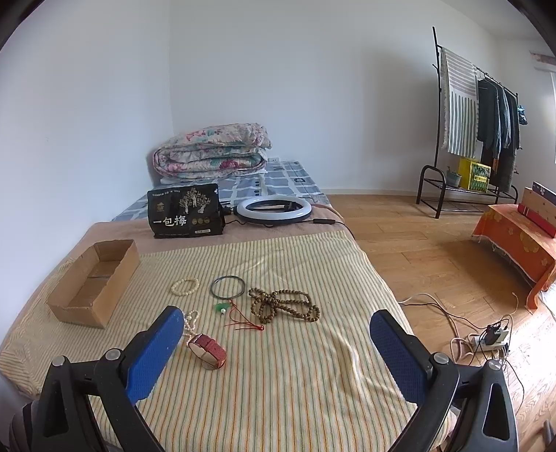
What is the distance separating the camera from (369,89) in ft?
5.072

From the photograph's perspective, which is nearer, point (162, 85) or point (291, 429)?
point (291, 429)

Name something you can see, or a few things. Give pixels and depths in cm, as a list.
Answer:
- empty box [94, 281]: 42.4 cm
- watch [208, 350]: 25.0 cm

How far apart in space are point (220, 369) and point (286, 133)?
173.2 cm

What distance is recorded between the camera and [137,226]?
2.378 feet

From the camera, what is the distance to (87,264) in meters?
0.447

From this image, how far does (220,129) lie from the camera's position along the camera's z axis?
1.248 metres

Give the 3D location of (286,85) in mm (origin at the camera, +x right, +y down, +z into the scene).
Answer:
(74, -1110, 1534)

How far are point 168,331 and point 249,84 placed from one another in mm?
1846

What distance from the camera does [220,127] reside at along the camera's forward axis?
4.115 ft

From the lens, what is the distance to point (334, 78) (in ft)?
4.961

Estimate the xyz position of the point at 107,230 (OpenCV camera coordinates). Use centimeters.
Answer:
(-66.6, 0.5, 69.8)

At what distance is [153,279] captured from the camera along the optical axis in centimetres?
45.3

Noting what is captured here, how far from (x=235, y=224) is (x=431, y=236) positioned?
1.272 metres

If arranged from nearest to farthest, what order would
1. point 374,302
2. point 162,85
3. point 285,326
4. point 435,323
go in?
1. point 285,326
2. point 374,302
3. point 435,323
4. point 162,85

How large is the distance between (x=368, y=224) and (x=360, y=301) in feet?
3.729

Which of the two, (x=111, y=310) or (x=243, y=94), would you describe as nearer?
(x=111, y=310)

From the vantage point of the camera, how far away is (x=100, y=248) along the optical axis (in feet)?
1.621
